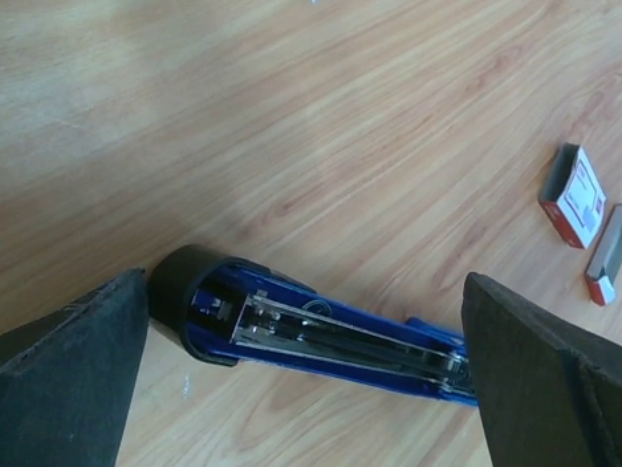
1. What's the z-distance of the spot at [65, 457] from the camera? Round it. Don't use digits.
ten centimetres
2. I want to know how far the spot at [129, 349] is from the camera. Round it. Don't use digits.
thirteen centimetres
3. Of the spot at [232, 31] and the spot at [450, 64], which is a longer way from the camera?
the spot at [450, 64]
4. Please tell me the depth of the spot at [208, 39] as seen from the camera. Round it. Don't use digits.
fifteen centimetres
